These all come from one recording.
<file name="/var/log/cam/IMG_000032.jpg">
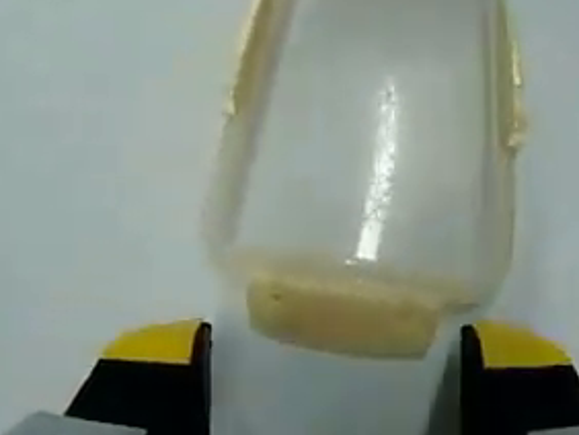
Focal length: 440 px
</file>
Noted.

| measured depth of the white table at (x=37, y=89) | 20.4 centimeters |
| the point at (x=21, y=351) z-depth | 16.7 centimeters |
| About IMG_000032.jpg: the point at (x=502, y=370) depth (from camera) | 8.5 centimeters |
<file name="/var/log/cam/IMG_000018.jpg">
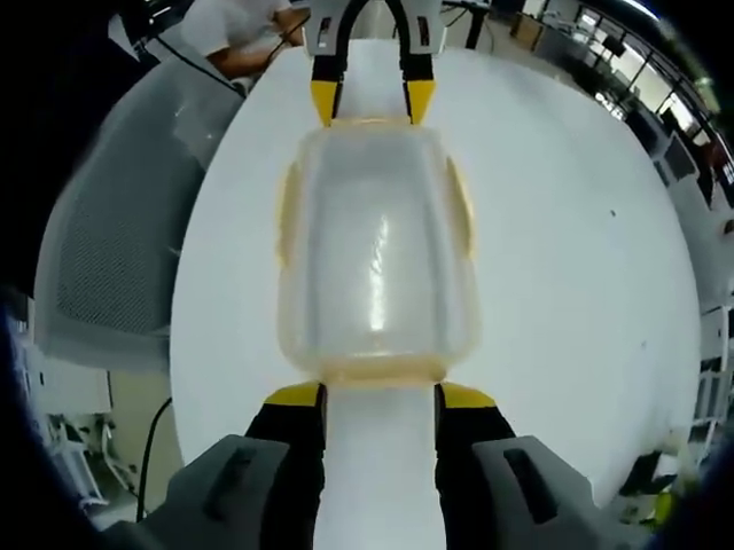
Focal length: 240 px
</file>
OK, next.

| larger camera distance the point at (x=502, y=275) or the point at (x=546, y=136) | the point at (x=546, y=136) |
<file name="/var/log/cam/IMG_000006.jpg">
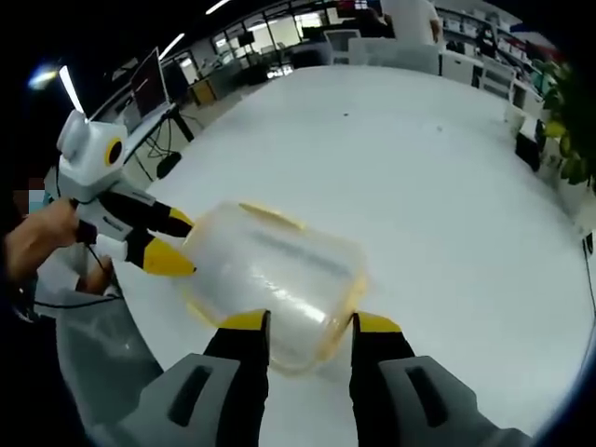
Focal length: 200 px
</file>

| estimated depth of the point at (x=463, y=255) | 17.4 centimeters |
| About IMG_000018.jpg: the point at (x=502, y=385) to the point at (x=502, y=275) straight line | 9.8 centimeters |
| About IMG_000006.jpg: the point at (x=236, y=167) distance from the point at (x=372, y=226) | 28.4 centimeters |
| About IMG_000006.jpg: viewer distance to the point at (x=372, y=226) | 22.5 centimeters |
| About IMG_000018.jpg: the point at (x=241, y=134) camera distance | 25.3 centimeters |
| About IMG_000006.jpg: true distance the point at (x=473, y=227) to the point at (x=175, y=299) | 42.3 centimeters |
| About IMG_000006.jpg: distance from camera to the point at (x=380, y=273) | 19.3 centimeters |
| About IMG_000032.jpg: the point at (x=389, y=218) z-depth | 15.4 centimeters |
